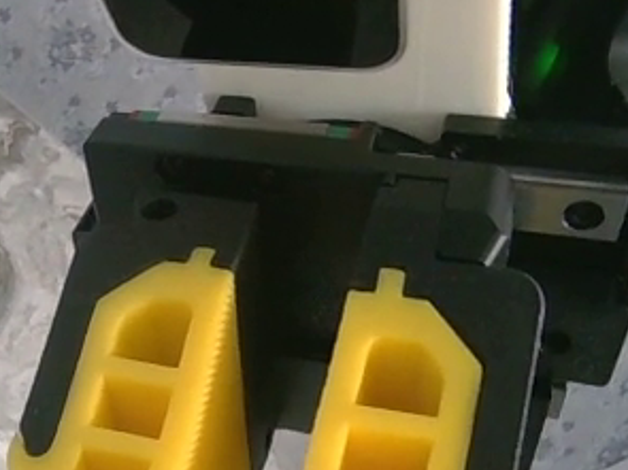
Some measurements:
Input: What is the range offset of the spot at (54,245) behind the spot at (339,7)? (Unit: cm)
Output: approx. 45.0 cm
Input: What is the range offset of the spot at (580,305) behind the spot at (67,339)? (Unit: cm)
Output: approx. 2.9 cm
Input: What is the range offset of the spot at (282,409) behind the spot at (556,217)? (Unit: cm)
Output: approx. 2.6 cm
Input: How far do you reckon the spot at (580,305) is from the spot at (67,339)? (Unit: cm)
Output: approx. 8.5 cm
Input: How far is the spot at (620,247) away from the spot at (339,7)? (Unit: cm)
Output: approx. 6.5 cm
Input: For this image, determine the depth of the spot at (620,247). (Unit: cm)
Output: approx. 14.7 cm
Input: what's the real distance the spot at (54,245) to the spot at (282,409)
(Unit: cm)
Output: approx. 43.4 cm
